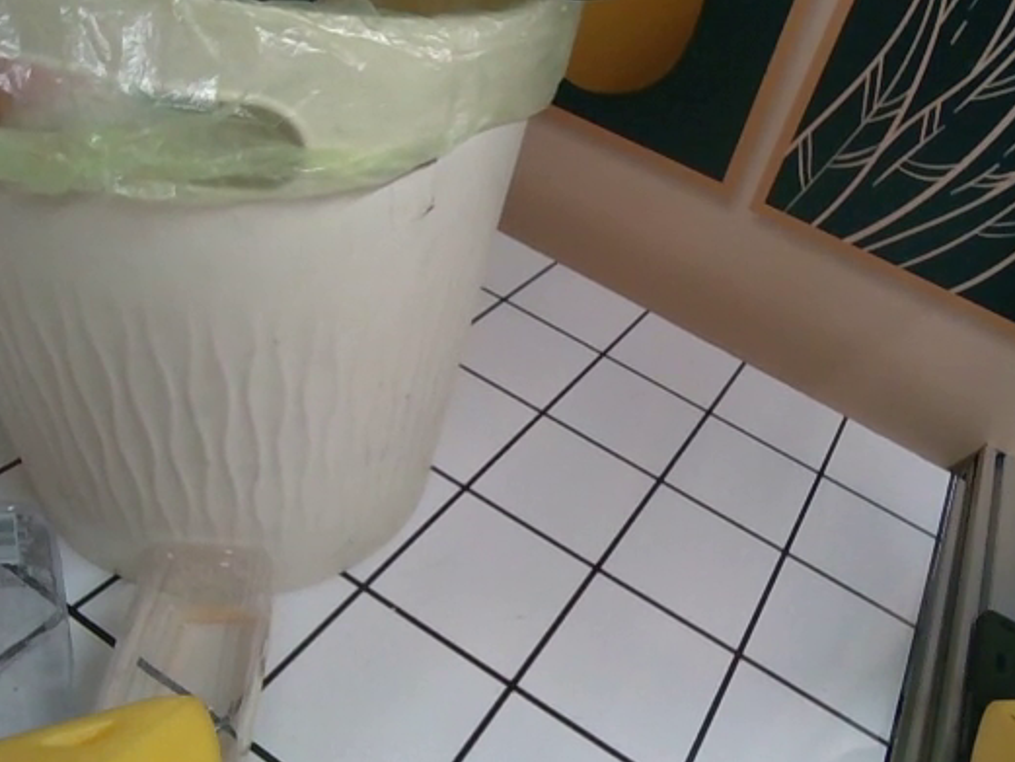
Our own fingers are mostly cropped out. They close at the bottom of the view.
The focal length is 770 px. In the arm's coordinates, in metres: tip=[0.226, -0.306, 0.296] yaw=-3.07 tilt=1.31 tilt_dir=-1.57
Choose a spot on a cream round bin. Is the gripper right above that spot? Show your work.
Cream round bin: at (205, 373)
Spot straight below the gripper: below the picture
Offset right in the picture ≈ -0.118 m
Offset up in the picture ≈ 0.184 m
Picture right, in the arm's axes = (cos(yaw), sin(yaw)) = (cos(-3.07), sin(-3.07)) = (-0.997, -0.072)
Picture up, in the arm's axes = (-sin(yaw), cos(yaw)) = (0.072, -0.997)
Move = offset right × picture right + offset up × picture up = -0.118 × (-0.997, -0.072) + 0.184 × (0.072, -0.997) = (0.131, -0.175) m
Goal = tip + move = (0.226, -0.306) + (0.131, -0.175) = (0.357, -0.481) m
Length of the move = √(0.131² + (-0.175)²) = 0.219 m
Lined up (within 0.02 m)? 0.219 ≥ 0.02, so no
